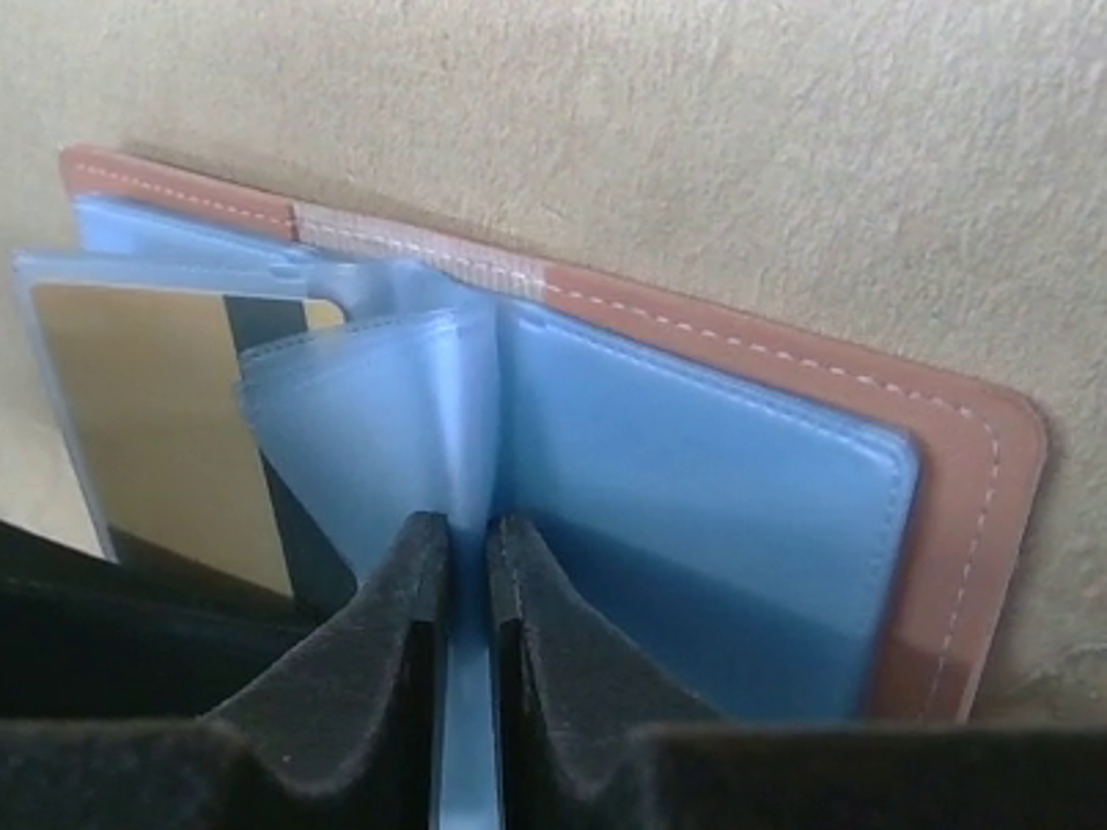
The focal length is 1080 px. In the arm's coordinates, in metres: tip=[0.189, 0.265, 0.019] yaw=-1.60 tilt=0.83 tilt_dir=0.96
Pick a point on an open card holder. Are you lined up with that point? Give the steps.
Open card holder: at (762, 460)
Spot straight below the gripper: (514, 505)
Gap right in the image ≈ 0.038 m
Gap up in the image ≈ 0.022 m
Image right, in the arm's axes = (cos(yaw), sin(yaw)) = (cos(-1.60), sin(-1.60)) = (-0.029, -1.000)
Image up, in the arm's axes = (-sin(yaw), cos(yaw)) = (1.000, -0.029)
Move = gap right · image right + gap up · image up = 0.038 · (-0.029, -1.000) + 0.022 · (1.000, -0.029) = (0.021, -0.039) m
Target = tip + move = (0.189, 0.265) + (0.021, -0.039) = (0.210, 0.226) m
Length of the move = √(0.021² + (-0.039)²) = 0.044 m
Lined up (within 0.02 m)? 0.044 ≥ 0.02, so no
